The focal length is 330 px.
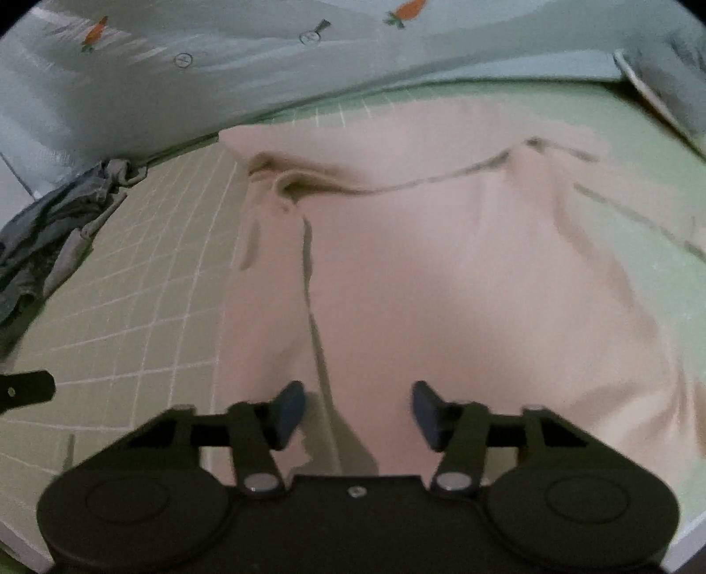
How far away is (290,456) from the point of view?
14.7 cm

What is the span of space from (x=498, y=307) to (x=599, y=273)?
96mm

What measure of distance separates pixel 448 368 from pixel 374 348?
46mm

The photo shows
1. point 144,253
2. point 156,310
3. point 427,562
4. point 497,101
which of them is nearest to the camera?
point 427,562

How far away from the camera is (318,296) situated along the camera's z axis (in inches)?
8.96

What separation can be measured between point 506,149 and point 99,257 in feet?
1.868

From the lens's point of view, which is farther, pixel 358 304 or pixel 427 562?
pixel 358 304

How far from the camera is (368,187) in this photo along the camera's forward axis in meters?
0.290

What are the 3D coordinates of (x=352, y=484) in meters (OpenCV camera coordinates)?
(-0.001, 0.034, 0.056)

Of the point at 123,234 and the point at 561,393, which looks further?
the point at 123,234

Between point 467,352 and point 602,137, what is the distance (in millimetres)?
401

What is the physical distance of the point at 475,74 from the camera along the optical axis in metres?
0.426

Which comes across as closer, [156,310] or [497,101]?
[156,310]

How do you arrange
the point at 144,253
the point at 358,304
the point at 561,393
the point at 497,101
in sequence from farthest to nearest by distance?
1. the point at 497,101
2. the point at 144,253
3. the point at 358,304
4. the point at 561,393

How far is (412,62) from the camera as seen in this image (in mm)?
391

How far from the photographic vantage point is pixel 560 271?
207 mm

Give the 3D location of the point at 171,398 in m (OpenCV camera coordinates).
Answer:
(-0.141, 0.069, 0.211)

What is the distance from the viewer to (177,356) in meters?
0.234

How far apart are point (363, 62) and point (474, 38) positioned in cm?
17.9

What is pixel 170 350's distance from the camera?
239 mm

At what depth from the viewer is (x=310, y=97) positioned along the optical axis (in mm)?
437

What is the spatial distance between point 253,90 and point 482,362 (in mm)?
488

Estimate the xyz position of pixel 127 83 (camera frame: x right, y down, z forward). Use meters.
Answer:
(-0.362, -0.348, 0.323)
